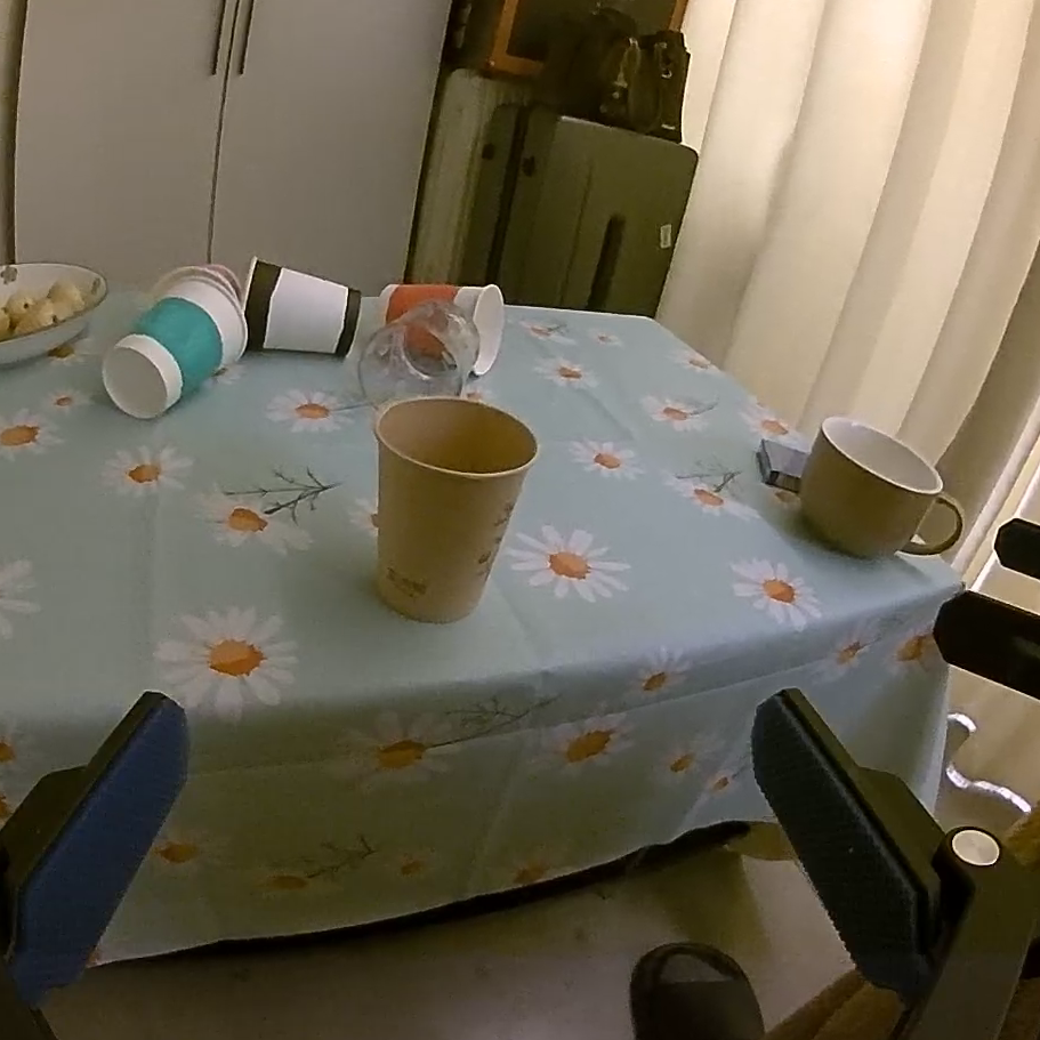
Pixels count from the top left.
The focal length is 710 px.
Not the length, the width: how wide is the tan cup at (x=436, y=556)? Reply in plain English. A gripper closing on the tan cup at (x=436, y=556) needs an opening of about 2.2 inches.
What's the physical length of the tan cup at (x=436, y=556)? Reply in plain English. The overall length of the tan cup at (x=436, y=556) works out to 4.1 inches.
How far away does the tan cup at (x=436, y=556) sit from the point where this was shot? Reply in plain English. The estimated depth of the tan cup at (x=436, y=556) from the camera is 11.8 inches.
